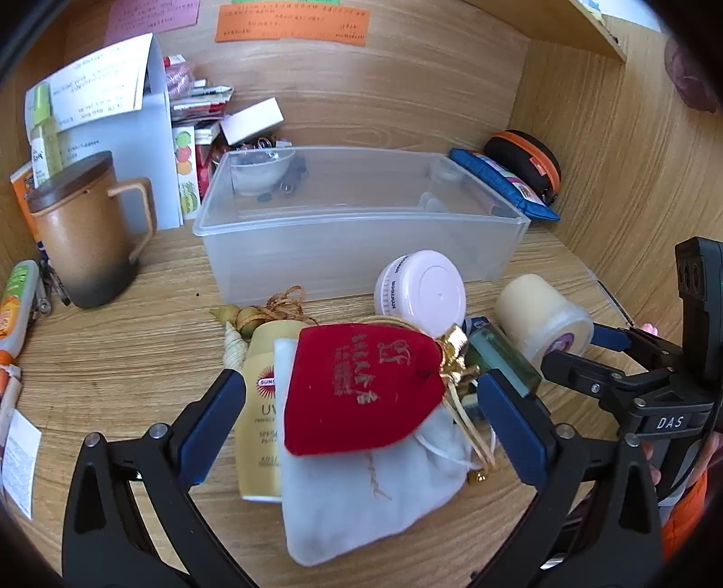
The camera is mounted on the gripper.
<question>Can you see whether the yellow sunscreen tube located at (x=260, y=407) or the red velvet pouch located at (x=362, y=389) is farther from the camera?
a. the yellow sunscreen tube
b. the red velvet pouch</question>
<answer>a</answer>
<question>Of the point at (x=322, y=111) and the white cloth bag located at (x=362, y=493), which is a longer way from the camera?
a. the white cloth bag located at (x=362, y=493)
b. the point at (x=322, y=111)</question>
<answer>b</answer>
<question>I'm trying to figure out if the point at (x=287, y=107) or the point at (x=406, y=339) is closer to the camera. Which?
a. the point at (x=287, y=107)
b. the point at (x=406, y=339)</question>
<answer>b</answer>
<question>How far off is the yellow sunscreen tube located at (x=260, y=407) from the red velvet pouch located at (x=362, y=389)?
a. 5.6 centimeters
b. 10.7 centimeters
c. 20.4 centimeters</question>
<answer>a</answer>
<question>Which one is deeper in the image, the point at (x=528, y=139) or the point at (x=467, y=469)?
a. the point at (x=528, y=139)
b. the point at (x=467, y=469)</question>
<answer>a</answer>
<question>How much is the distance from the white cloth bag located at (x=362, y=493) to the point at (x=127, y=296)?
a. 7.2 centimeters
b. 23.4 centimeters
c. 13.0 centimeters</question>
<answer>b</answer>
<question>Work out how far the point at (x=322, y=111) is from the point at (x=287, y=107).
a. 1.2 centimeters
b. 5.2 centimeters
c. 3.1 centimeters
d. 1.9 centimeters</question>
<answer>b</answer>
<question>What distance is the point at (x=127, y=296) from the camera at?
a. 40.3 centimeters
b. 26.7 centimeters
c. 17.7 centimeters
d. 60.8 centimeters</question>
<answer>c</answer>
